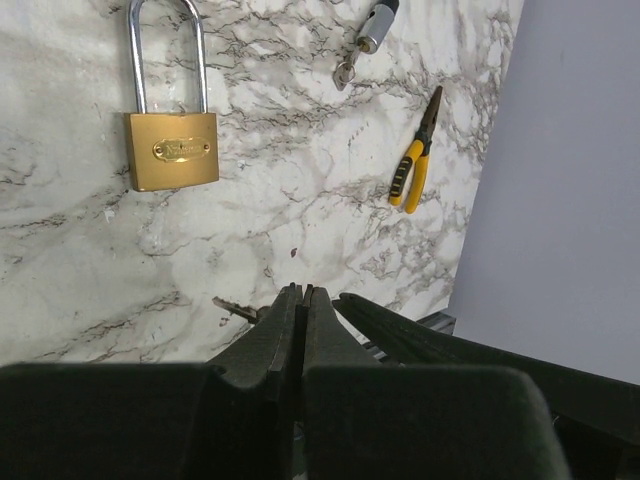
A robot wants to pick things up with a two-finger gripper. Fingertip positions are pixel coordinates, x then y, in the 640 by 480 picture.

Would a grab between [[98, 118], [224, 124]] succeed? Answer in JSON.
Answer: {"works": true}

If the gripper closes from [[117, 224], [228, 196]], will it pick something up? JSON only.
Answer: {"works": false, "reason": "misses"}

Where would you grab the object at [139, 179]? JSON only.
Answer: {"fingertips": [[166, 92], [175, 200]]}

